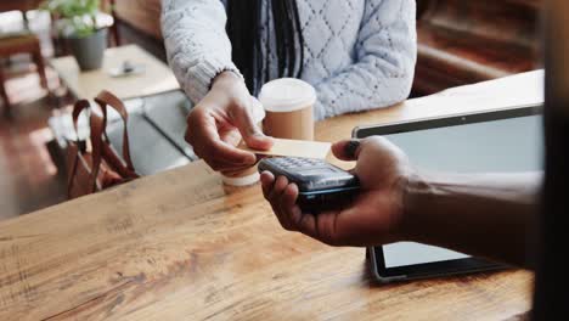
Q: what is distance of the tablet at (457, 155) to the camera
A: Roughly 100.6 cm.
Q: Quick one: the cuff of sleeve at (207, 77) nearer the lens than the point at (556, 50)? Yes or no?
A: No.
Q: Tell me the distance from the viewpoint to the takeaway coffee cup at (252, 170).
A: Roughly 112.1 cm.
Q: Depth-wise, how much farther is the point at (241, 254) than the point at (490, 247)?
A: Roughly 22.5 cm.
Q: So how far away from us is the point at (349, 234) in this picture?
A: Roughly 88.8 cm.
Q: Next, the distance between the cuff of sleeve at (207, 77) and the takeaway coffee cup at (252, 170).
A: Roughly 14.0 cm.
